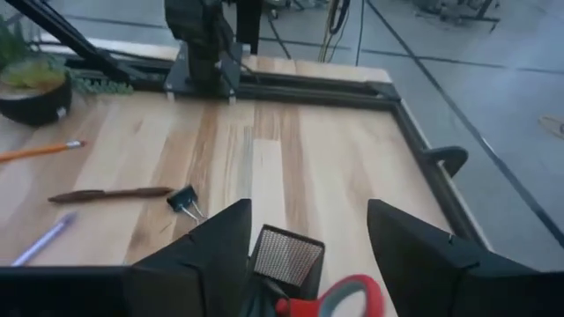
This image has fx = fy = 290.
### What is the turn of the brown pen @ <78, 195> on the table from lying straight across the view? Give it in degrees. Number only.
11

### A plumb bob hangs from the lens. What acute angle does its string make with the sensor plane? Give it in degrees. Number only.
45

